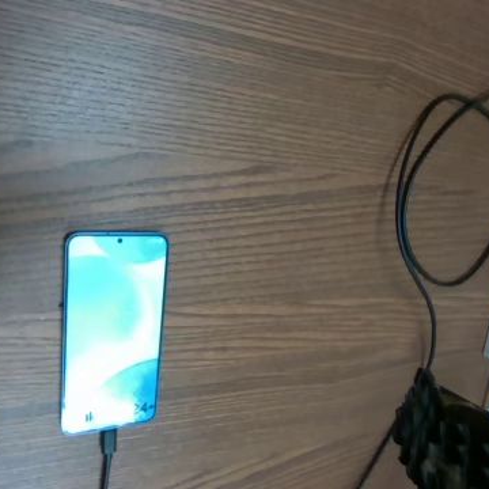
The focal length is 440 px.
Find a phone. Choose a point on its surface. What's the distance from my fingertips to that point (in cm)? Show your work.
Where the fingertips would meet: pixel (194, 401), depth: about 9.5 cm
Phone: pixel (114, 265), depth: about 31.9 cm
Ahead = object depth - fingertip depth = 31.9 - 9.5 = 22.4 cm
Right of the fingertips: about -6.0 cm
Down from the fingertips: about -1.9 cm
Distance = sqrt(ahead^2 + right^2 + down^2) = sqrt(22.4^2 + (-6.0)^2 + (-1.9)^2) = 23.3 cm
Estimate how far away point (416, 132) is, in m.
0.42
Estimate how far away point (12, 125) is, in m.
0.28
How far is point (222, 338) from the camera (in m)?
0.38
